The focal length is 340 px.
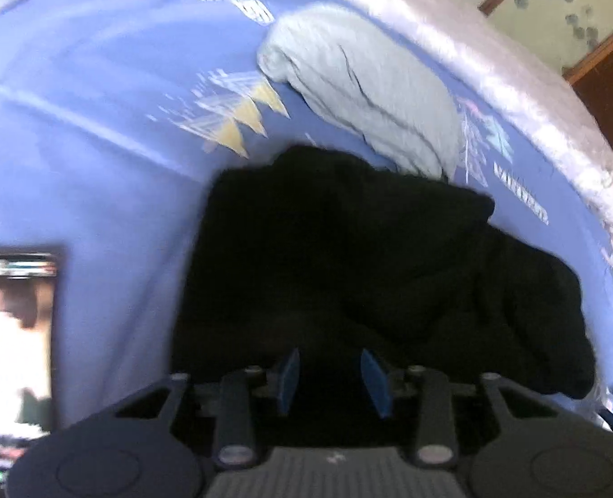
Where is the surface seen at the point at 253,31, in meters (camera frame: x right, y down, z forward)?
(-0.077, -0.293, 0.379)

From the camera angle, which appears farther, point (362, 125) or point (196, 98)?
point (362, 125)

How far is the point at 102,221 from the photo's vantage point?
198mm

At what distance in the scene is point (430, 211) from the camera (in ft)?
0.85

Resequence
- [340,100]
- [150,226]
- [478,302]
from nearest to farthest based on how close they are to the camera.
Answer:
[150,226]
[478,302]
[340,100]

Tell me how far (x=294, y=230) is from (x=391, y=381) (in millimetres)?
141

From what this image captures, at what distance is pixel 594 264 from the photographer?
22.29 inches

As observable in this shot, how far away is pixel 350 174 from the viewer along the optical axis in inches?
9.60

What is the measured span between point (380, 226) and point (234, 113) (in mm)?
175

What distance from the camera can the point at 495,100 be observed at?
63.5cm

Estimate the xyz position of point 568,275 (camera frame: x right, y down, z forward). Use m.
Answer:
(0.312, 0.026, 0.311)

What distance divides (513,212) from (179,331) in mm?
487

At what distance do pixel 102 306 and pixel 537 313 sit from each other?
0.39 metres

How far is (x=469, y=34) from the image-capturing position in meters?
0.68

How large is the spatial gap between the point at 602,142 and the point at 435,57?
31.39 inches

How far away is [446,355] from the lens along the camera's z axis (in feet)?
0.74

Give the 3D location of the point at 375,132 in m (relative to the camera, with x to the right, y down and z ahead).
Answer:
(0.072, -0.128, 0.343)

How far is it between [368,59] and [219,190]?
0.24 metres

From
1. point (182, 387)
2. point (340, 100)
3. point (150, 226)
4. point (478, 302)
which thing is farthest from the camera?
point (340, 100)

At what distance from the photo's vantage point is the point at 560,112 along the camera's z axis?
0.73 metres

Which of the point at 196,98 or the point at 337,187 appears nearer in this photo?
the point at 337,187

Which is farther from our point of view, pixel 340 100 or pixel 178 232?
pixel 340 100

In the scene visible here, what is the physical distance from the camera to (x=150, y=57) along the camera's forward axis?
11.25 inches
